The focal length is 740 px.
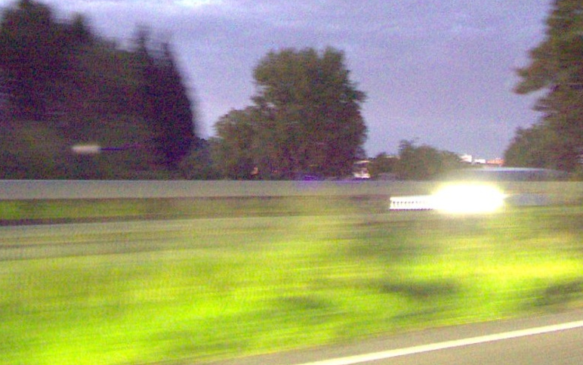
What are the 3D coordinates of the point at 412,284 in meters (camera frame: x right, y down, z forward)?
(1.25, 1.03, 8.00)

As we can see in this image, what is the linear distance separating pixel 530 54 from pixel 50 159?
86.2 ft

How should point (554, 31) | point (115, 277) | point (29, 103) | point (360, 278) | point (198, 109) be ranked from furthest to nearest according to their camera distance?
point (554, 31)
point (198, 109)
point (29, 103)
point (360, 278)
point (115, 277)

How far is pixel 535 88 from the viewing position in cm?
3831

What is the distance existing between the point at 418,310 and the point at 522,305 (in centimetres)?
134

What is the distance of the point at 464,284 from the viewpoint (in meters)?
8.29

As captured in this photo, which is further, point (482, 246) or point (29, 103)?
point (29, 103)

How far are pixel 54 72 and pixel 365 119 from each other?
51972mm

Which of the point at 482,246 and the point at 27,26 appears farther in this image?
the point at 27,26

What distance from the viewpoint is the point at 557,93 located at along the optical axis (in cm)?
3563

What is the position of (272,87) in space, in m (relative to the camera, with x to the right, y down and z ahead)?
(-1.97, -8.86, 71.85)

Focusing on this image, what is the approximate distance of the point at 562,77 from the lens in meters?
36.5

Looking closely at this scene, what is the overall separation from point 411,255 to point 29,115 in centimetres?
2022

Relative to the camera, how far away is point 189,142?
29.7 m

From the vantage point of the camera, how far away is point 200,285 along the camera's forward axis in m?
6.96

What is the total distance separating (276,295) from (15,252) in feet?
8.13

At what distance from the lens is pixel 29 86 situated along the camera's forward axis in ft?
83.2

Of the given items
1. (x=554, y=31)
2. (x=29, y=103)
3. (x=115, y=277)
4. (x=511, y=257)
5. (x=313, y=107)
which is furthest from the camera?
(x=313, y=107)

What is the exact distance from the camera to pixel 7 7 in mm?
26104

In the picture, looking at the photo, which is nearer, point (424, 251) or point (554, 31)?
point (424, 251)

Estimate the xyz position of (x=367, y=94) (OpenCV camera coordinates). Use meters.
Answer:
(7.49, -8.56, 76.15)

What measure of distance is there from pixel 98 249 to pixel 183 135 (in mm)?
22592

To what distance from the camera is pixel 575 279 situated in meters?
9.06
